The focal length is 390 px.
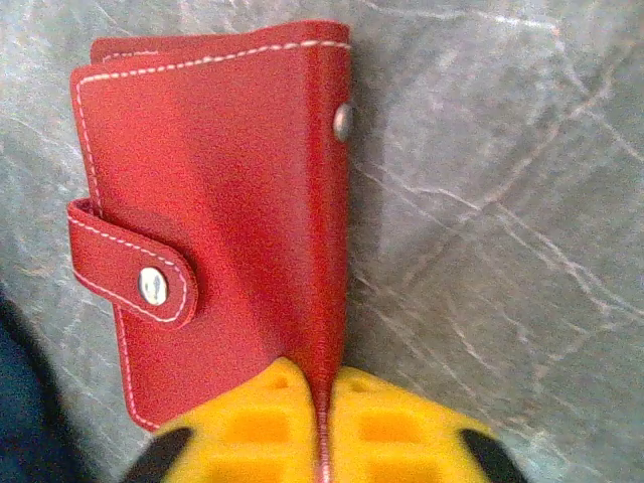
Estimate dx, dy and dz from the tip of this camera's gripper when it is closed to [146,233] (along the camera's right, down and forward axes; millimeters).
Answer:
(-47, -36, 8)

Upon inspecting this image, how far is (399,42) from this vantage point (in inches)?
2.80

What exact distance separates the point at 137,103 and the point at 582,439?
11.6 cm

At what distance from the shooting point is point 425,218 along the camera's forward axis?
0.252 ft

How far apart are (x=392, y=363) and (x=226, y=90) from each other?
0.068 m

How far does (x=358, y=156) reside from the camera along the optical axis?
0.080m

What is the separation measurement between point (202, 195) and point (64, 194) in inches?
2.90

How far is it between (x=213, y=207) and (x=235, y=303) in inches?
0.88

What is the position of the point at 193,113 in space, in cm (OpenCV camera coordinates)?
(-2.8, -2.6, 8.2)

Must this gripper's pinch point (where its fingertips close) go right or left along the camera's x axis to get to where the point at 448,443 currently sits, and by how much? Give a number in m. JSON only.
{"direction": "right", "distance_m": 0.018}

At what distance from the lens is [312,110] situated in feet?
0.224

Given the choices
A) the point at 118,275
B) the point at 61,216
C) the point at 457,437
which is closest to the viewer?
the point at 457,437

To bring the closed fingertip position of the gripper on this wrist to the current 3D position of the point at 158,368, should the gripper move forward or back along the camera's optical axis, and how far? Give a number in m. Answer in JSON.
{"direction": "forward", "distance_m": 0.022}

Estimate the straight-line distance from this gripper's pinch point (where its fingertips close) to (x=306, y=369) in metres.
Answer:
0.013

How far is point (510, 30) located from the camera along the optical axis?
63mm

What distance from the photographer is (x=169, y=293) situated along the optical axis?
96 millimetres

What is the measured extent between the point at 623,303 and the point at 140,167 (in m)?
0.104

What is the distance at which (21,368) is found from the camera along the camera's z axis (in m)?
0.157

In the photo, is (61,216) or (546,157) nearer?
(546,157)

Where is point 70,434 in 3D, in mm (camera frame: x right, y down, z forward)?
(-113, 87, 172)

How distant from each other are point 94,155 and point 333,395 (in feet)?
0.284

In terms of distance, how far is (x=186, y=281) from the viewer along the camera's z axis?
0.093m

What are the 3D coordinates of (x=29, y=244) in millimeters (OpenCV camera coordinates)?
(-113, 2, 148)

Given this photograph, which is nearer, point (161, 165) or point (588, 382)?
point (588, 382)

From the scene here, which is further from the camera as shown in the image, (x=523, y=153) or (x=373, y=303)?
(x=373, y=303)

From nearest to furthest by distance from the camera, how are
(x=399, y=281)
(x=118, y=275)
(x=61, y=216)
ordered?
(x=399, y=281) < (x=118, y=275) < (x=61, y=216)

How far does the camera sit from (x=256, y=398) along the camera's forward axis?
0.073 metres
